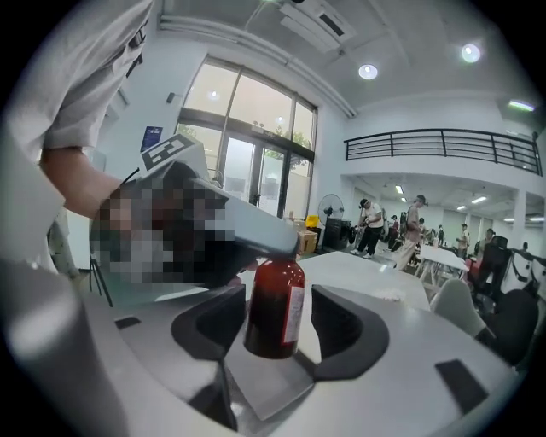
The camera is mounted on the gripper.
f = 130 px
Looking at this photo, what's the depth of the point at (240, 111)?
approx. 2.3 m
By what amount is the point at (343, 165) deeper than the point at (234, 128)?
approx. 1.6 m
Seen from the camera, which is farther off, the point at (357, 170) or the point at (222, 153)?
the point at (357, 170)
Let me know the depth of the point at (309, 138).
approx. 3.5 m
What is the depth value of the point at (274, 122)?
approx. 2.7 m
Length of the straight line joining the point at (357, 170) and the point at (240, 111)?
approx. 3.6 m
